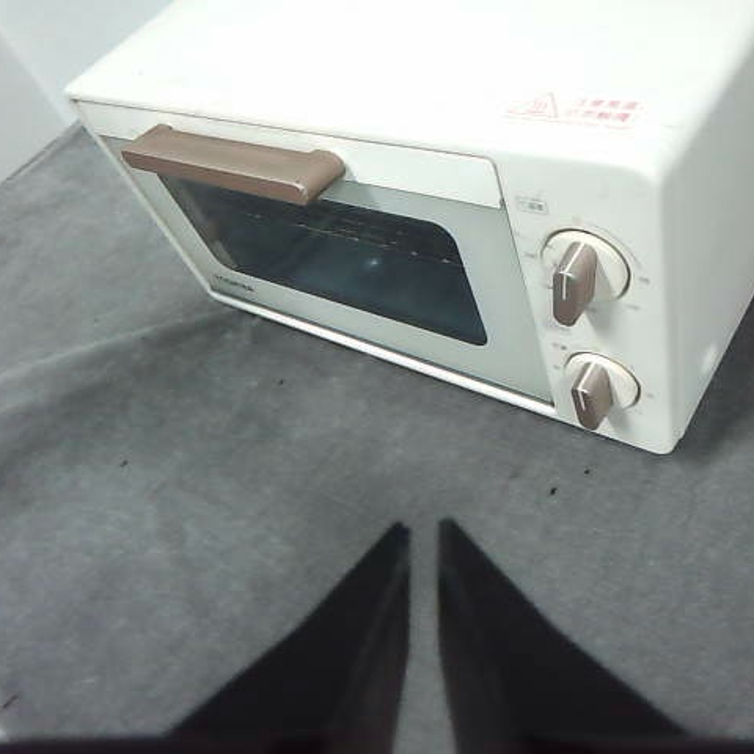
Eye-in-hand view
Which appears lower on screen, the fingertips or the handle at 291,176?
the fingertips
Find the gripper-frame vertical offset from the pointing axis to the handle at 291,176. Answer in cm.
up by 4.2
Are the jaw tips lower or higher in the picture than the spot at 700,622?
higher
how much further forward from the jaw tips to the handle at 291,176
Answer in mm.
205
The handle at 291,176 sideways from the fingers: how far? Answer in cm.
left by 5.5
